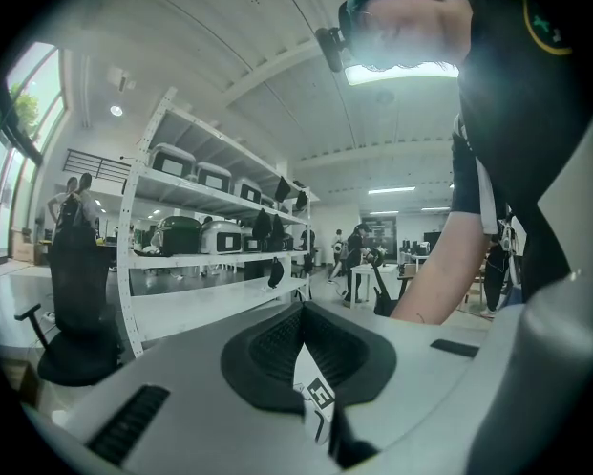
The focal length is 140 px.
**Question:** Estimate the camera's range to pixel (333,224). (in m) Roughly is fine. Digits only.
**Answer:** 5.57

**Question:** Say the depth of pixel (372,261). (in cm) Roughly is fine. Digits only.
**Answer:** 133

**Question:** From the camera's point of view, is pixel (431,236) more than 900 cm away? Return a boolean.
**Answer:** false

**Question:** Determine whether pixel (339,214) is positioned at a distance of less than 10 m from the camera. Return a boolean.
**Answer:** true

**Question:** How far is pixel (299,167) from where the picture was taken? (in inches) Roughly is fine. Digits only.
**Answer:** 116

